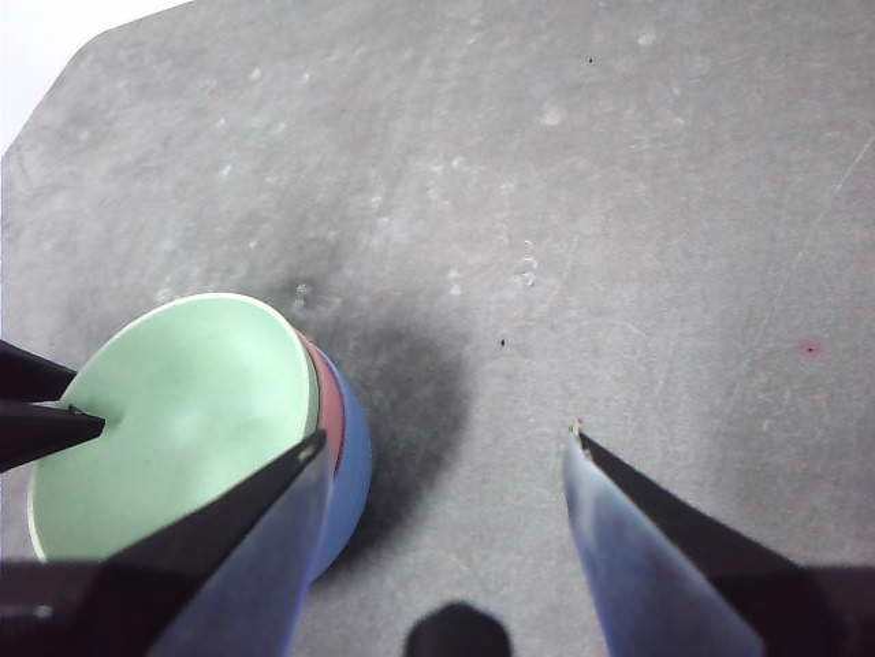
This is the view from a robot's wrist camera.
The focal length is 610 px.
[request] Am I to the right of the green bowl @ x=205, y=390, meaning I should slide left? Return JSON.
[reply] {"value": true}
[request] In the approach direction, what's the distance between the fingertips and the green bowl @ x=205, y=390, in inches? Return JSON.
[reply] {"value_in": 8.4}
